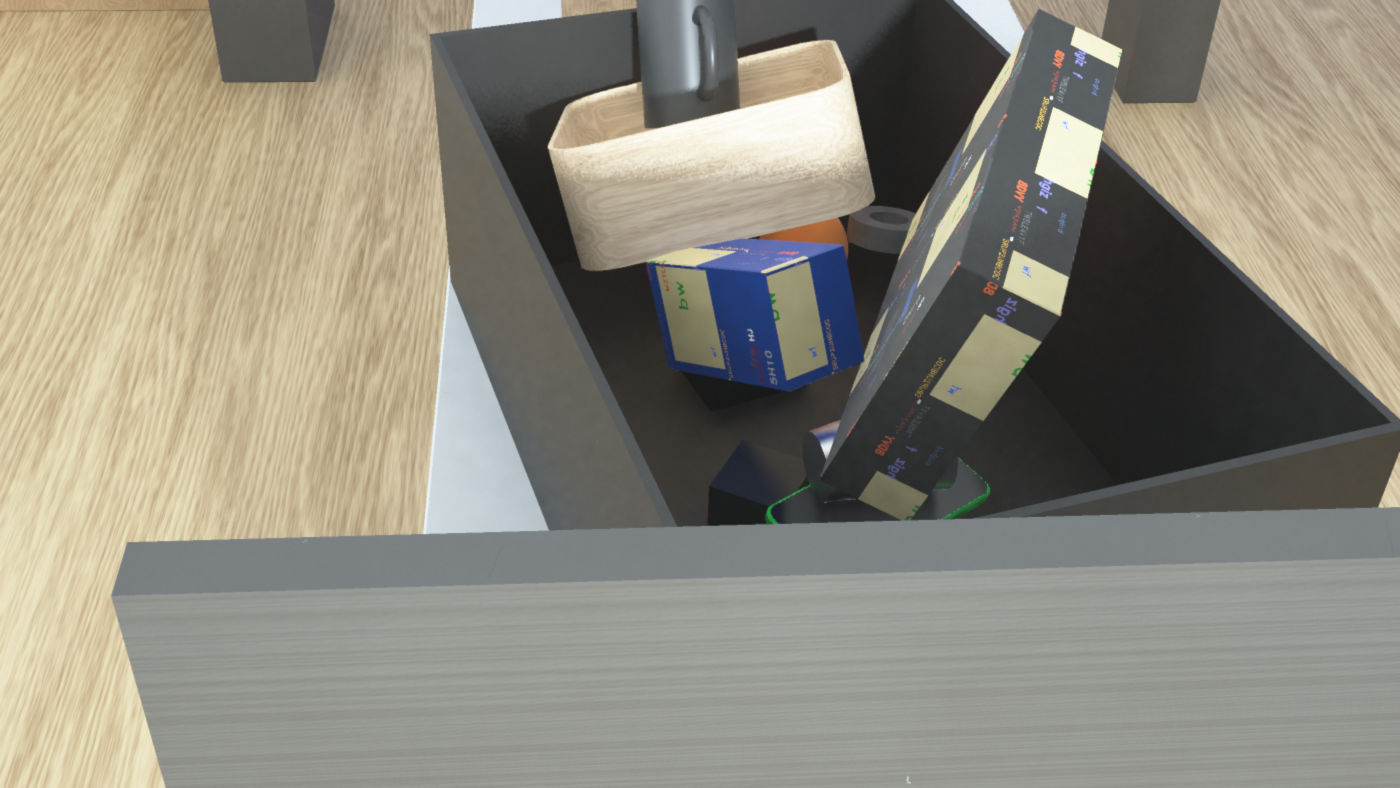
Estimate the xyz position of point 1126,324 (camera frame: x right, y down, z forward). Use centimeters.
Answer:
(28.8, -4.7, 109.4)

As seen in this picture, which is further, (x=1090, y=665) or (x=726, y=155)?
(x=726, y=155)

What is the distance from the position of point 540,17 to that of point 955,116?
23.62 inches

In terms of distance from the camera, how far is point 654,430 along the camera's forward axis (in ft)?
3.87

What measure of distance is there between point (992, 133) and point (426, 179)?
1.96m

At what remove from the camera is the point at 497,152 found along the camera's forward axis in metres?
1.26

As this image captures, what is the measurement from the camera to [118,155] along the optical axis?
9.188ft

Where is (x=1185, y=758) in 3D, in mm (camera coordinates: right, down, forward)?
(146, 110, 488)

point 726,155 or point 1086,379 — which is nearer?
point 726,155

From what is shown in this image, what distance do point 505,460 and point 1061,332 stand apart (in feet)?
1.36

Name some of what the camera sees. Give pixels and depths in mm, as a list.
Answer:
- mug (687, 60): 1163 mm

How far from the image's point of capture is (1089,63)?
97.1cm

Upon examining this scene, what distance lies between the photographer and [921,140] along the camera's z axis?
1.34 meters

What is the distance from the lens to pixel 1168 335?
1.05 m

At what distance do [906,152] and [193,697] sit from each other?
3.372 ft

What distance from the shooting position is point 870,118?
1.36 meters

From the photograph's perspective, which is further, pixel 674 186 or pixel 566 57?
pixel 566 57

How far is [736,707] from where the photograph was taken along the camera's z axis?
1.508 ft
